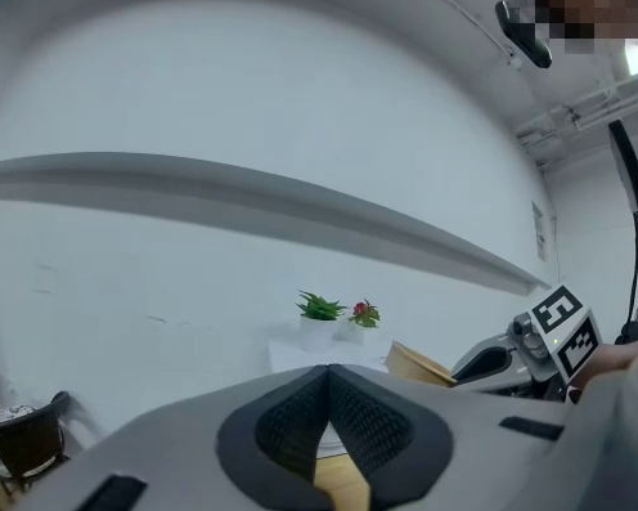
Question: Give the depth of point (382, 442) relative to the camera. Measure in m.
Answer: 0.055 meters

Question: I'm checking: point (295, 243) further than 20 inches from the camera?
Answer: Yes

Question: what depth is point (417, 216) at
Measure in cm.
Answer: 69.0 centimeters

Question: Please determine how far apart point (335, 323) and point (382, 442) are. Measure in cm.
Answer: 49.7 centimeters

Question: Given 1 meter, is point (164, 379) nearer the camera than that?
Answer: Yes

